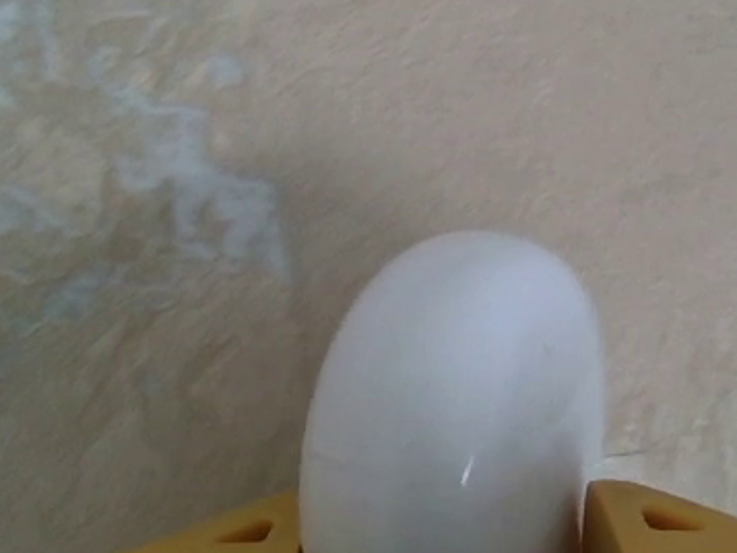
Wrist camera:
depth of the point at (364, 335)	76 millimetres
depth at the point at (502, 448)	72 millimetres
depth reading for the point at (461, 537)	70 millimetres
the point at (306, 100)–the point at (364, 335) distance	44 millimetres
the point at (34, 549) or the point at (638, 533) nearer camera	the point at (638, 533)
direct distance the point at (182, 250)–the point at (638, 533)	61 millimetres
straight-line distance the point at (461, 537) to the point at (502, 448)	8 millimetres
